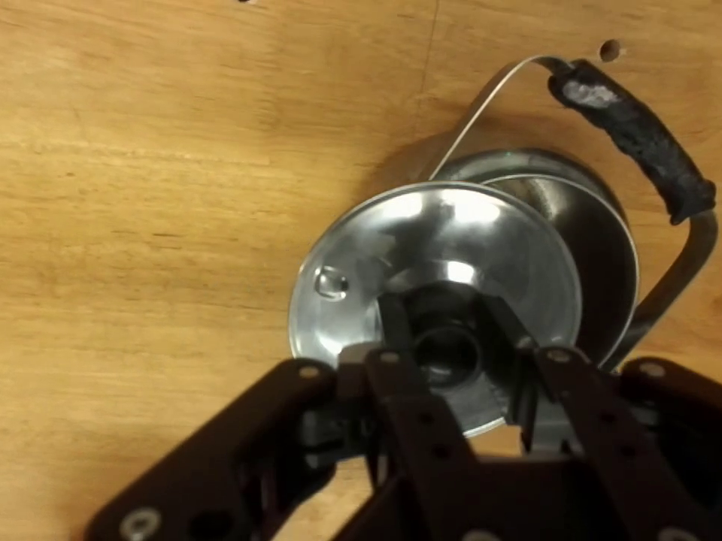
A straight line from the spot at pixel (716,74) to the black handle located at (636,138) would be 9.9 cm long.
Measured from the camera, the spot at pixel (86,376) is 27.7 cm away.
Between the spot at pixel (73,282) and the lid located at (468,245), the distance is 19.1 cm.
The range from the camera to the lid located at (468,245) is 16.7 cm.
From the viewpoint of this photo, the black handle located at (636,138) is 18.7 cm away.
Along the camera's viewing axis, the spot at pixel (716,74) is 24.9 cm out.
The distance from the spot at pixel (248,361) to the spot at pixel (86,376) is 8.2 cm.
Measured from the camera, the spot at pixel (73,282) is 25.8 cm away.
